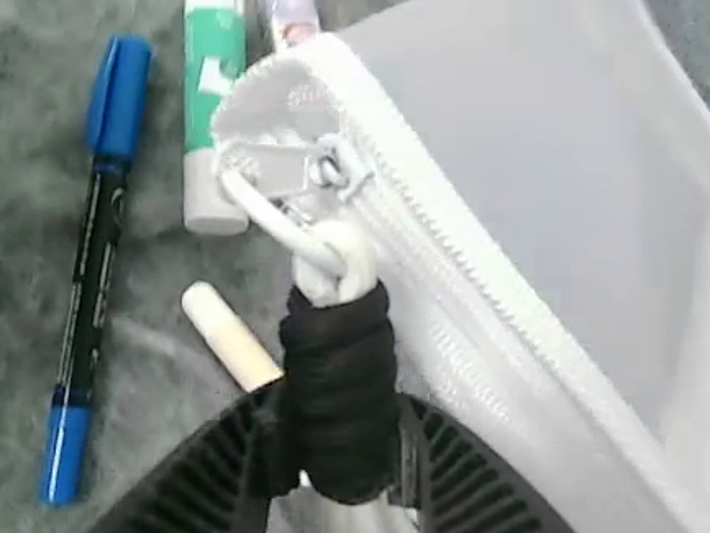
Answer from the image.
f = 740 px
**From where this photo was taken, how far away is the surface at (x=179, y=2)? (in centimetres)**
Approximately 26.7 cm

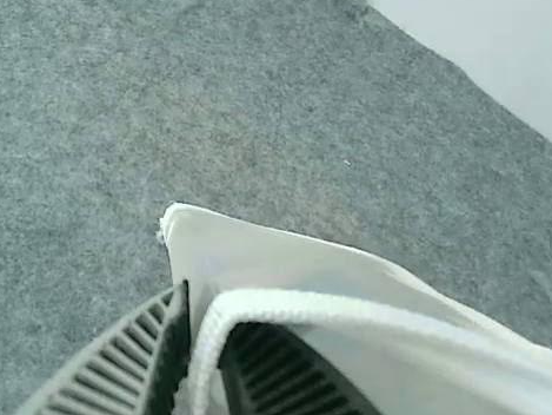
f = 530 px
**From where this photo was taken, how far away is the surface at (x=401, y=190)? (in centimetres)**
Approximately 36.1 cm

